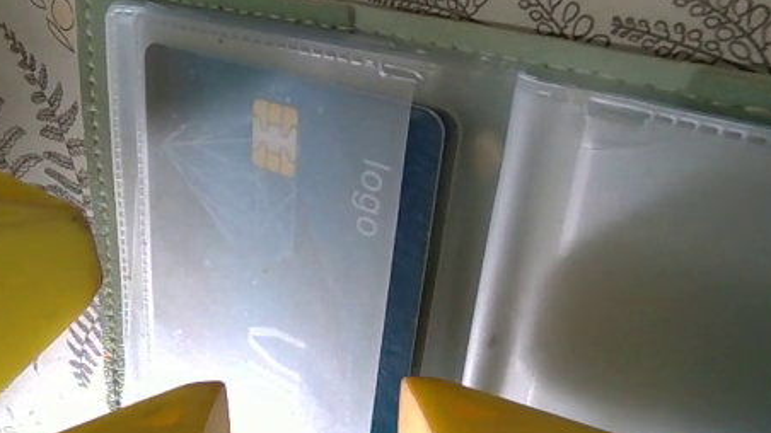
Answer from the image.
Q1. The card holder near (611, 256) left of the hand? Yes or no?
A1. No

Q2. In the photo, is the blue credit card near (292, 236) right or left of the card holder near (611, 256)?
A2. Left

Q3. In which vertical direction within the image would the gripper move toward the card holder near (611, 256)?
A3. Up

